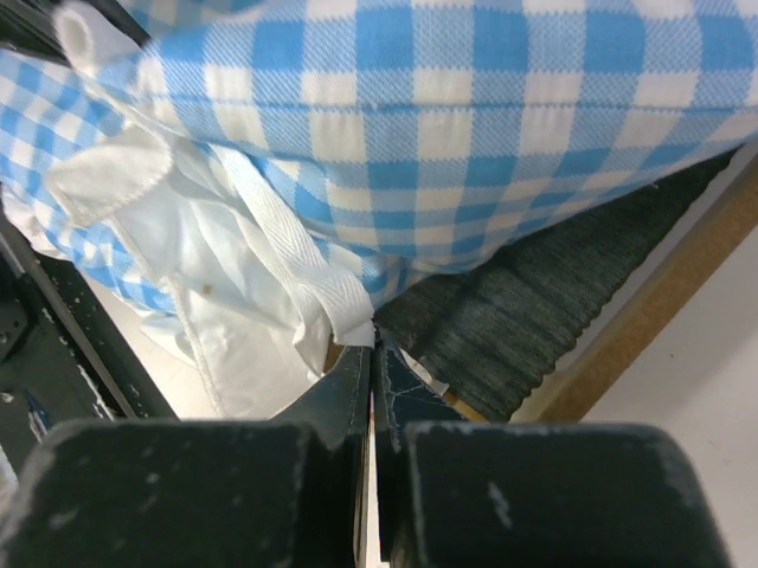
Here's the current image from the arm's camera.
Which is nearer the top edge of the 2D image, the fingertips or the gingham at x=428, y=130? The gingham at x=428, y=130 is closer to the top edge than the fingertips.
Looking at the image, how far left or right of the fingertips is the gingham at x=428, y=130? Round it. From here, 1 centimeter right.
